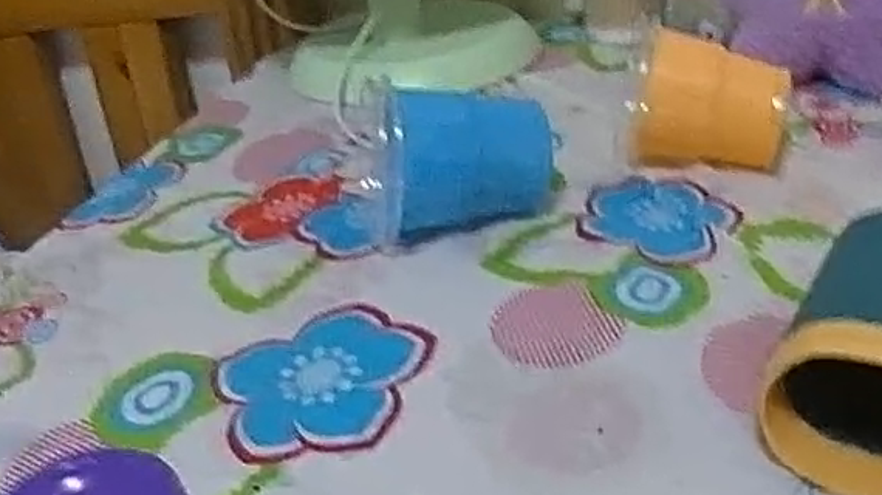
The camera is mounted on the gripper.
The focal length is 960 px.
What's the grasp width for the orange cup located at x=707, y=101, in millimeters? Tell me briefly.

Looks like 76mm.

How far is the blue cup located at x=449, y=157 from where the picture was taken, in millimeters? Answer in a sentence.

The depth is 406mm.

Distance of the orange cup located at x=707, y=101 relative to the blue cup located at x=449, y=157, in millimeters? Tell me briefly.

Close to 132mm.

